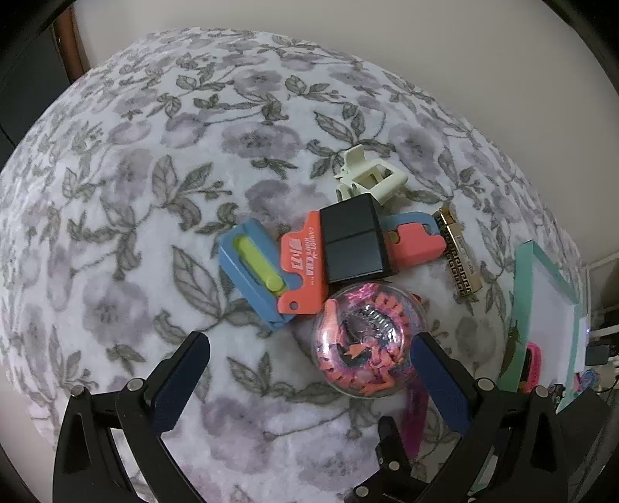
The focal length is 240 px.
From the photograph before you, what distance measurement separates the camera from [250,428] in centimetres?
12.9

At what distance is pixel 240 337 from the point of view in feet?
0.481

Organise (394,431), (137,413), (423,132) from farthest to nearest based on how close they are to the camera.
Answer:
(423,132) → (394,431) → (137,413)

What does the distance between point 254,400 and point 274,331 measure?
0.164 feet

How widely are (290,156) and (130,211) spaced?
14.6 cm

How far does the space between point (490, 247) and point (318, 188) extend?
199mm

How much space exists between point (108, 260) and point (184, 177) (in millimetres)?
95

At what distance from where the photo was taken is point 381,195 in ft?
0.525

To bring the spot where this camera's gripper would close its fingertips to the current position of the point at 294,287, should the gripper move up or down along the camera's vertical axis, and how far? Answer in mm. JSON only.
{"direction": "up", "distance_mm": 22}

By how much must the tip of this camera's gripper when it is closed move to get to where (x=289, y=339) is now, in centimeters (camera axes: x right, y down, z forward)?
(-1.2, 1.4, 2.1)

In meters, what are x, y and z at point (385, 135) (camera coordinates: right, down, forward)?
(0.084, -0.142, 0.222)

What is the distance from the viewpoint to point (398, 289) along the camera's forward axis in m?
0.127

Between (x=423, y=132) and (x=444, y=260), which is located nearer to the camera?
(x=444, y=260)

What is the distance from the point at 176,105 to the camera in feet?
0.636

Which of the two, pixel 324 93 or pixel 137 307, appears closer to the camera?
pixel 137 307

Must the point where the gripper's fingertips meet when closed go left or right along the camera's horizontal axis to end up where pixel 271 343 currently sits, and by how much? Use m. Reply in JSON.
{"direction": "left", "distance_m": 0.024}

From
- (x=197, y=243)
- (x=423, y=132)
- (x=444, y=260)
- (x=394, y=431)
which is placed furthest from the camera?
(x=423, y=132)

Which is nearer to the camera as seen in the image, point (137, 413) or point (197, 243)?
point (137, 413)

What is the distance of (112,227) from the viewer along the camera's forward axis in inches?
5.82

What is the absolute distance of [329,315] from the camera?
129mm

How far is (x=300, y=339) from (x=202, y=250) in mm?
92

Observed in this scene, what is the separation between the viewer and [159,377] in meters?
0.067

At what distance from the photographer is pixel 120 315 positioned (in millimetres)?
132

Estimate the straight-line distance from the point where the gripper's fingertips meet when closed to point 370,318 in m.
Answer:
0.035

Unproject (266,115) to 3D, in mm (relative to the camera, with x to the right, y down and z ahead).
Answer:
(-43, -153, 204)

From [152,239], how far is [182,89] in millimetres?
209

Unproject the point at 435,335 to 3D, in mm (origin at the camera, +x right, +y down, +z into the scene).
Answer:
(104, 57, 169)
